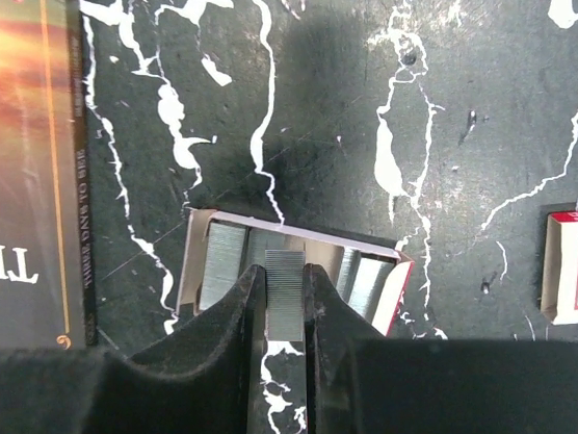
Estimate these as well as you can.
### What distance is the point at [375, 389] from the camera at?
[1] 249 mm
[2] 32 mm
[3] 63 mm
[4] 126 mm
[2]

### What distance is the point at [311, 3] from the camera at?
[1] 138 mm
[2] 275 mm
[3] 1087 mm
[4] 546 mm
[1]

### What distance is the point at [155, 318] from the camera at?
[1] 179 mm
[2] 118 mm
[1]

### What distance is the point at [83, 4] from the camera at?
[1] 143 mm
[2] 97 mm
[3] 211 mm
[1]

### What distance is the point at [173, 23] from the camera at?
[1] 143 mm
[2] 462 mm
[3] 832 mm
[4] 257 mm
[1]

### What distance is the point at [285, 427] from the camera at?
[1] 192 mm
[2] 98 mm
[1]

